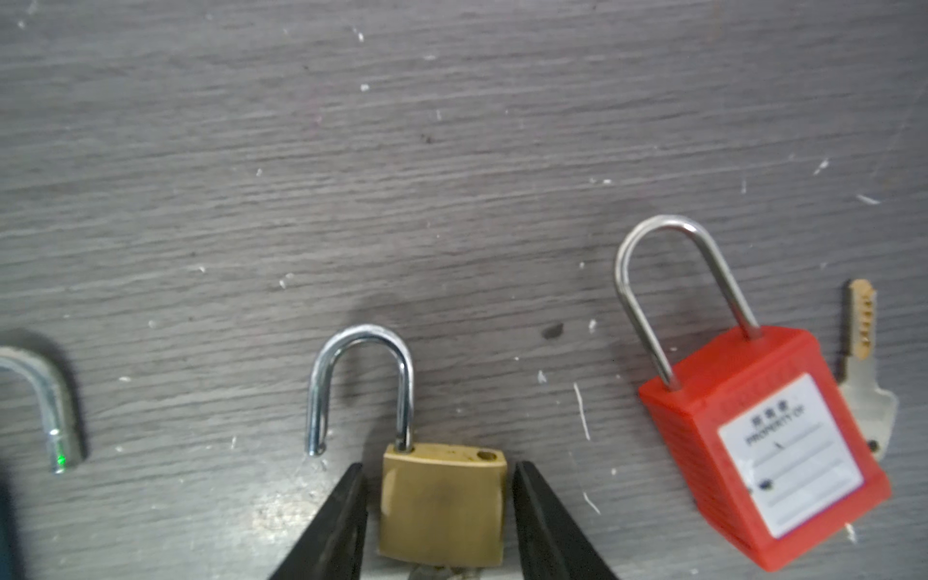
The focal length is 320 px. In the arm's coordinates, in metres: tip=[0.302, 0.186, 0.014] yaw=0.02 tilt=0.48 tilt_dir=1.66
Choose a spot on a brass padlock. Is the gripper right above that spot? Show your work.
Brass padlock: at (442, 502)
Where the gripper would land: (439, 479)
Error right in the image ≈ 0.001 m
Error up in the image ≈ -0.003 m
Image right, in the arm's axes = (cos(yaw), sin(yaw)) = (cos(0.02), sin(0.02)) = (1.000, 0.020)
Image up, in the arm's axes = (-sin(yaw), cos(yaw)) = (-0.020, 1.000)
Move = error right × image right + error up × image up = 0.001 × (1.000, 0.020) + (-0.003) × (-0.020, 1.000) = (0.001, -0.003) m
Goal = tip + move = (0.302, 0.186) + (0.001, -0.003) = (0.303, 0.183) m
Distance to move = √(0.001² + (-0.003)²) = 0.003 m
Lined up (within 0.02 m)? 0.003 < 0.02, so yes
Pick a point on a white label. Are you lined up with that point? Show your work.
White label: at (784, 443)
Where the gripper would land: (439, 479)
Error right in the image ≈ 0.087 m
Error up in the image ≈ 0.015 m
Image right, in the arm's axes = (cos(yaw), sin(yaw)) = (cos(0.02), sin(0.02)) = (1.000, 0.020)
Image up, in the arm's axes = (-sin(yaw), cos(yaw)) = (-0.020, 1.000)
Move = error right × image right + error up × image up = 0.087 × (1.000, 0.020) + 0.015 × (-0.020, 1.000) = (0.087, 0.017) m
Goal = tip + move = (0.302, 0.186) + (0.087, 0.017) = (0.389, 0.203) m
Distance to move = √(0.087² + 0.017²) = 0.089 m
Lined up (within 0.02 m)? 0.089 ≥ 0.02, so no
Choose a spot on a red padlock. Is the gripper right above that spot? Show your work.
Red padlock: at (784, 476)
Where the gripper would land: (439, 479)
Error right in the image ≈ 0.087 m
Error up in the image ≈ 0.007 m
Image right, in the arm's axes = (cos(yaw), sin(yaw)) = (cos(0.02), sin(0.02)) = (1.000, 0.020)
Image up, in the arm's axes = (-sin(yaw), cos(yaw)) = (-0.020, 1.000)
Move = error right × image right + error up × image up = 0.087 × (1.000, 0.020) + 0.007 × (-0.020, 1.000) = (0.087, 0.009) m
Goal = tip + move = (0.302, 0.186) + (0.087, 0.009) = (0.389, 0.195) m
Distance to move = √(0.087² + 0.009²) = 0.087 m
Lined up (within 0.02 m)? 0.087 ≥ 0.02, so no
